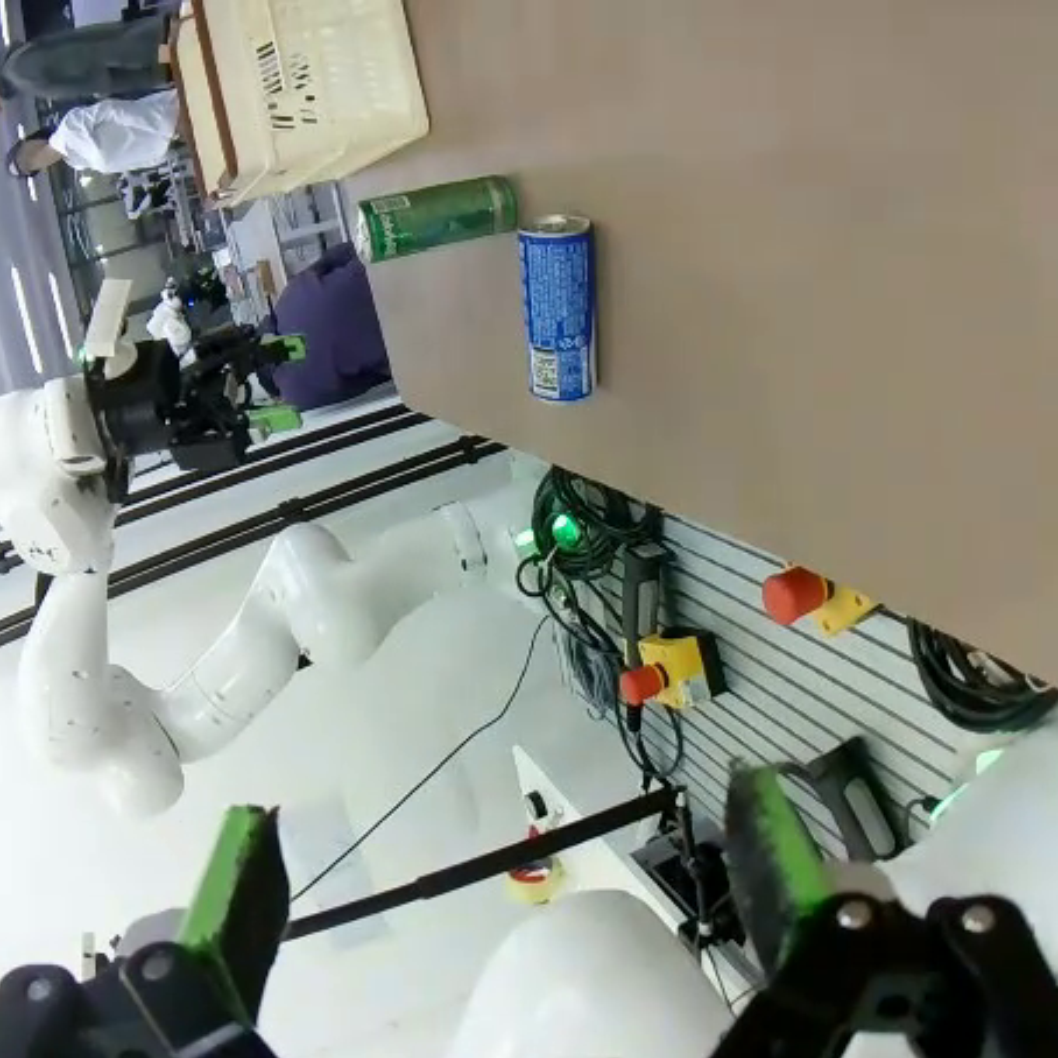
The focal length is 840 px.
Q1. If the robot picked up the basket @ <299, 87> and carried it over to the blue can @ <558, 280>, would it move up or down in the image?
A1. Down

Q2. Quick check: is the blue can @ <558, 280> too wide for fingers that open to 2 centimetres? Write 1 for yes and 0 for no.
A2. 1

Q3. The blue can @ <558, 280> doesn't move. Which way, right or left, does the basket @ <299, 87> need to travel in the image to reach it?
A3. Right

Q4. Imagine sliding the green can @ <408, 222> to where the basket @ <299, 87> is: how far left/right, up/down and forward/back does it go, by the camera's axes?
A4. 12.0 centimetres left, 18.4 centimetres up and 6.6 centimetres forward

